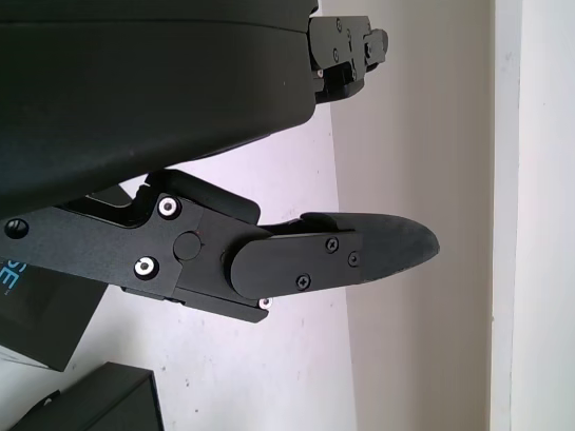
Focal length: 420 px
* **closer to viewer point column 112, row 376 vs point column 376, row 167:** Point column 112, row 376
* **point column 550, row 402 depth from viewpoint:** 0.644m
* **distance from camera to point column 318, row 185:** 0.586m
* **point column 473, row 112 camera depth:** 0.558m
* **camera depth of point column 514, row 253:** 0.581m
